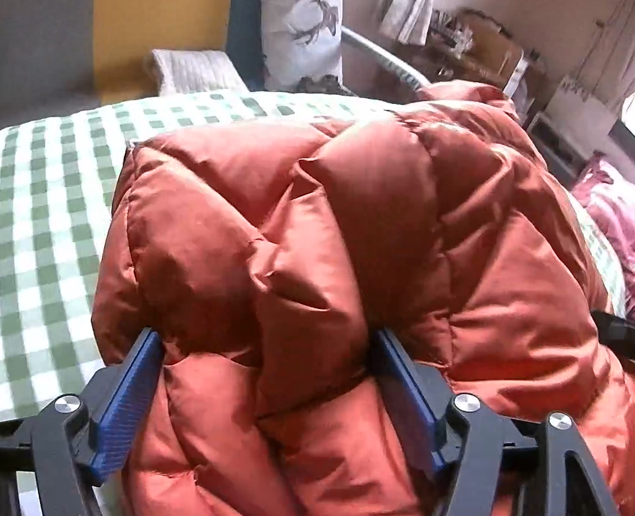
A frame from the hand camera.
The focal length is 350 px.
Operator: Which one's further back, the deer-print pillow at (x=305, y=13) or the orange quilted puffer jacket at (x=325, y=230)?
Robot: The deer-print pillow
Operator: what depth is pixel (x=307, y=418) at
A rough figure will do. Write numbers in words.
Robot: Nine centimetres
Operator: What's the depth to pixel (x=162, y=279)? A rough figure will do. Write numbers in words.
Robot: Ten centimetres
